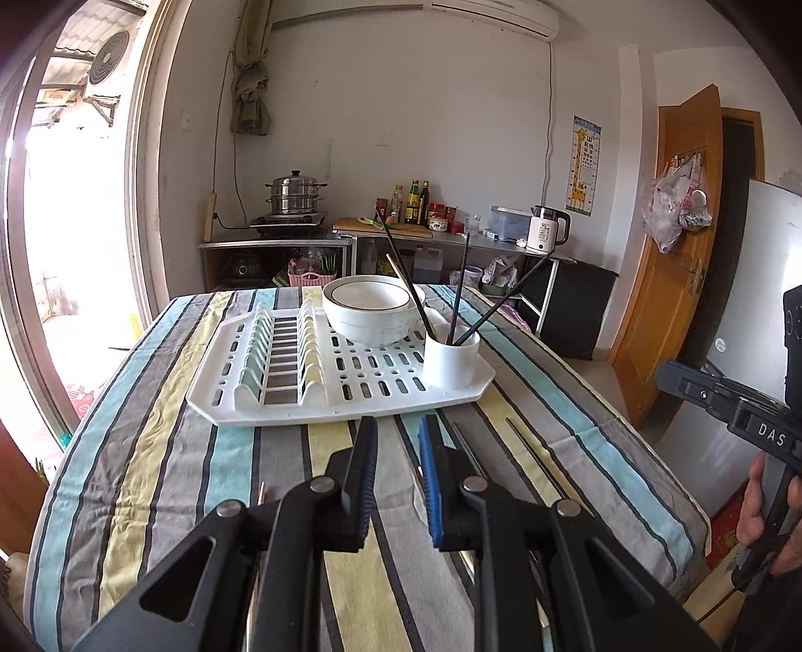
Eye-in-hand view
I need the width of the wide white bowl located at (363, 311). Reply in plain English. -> Best guess: 0.125 m.
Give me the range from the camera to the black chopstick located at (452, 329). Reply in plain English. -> Depth: 0.398 m.
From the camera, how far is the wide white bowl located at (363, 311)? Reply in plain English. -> Looks like 0.399 m.
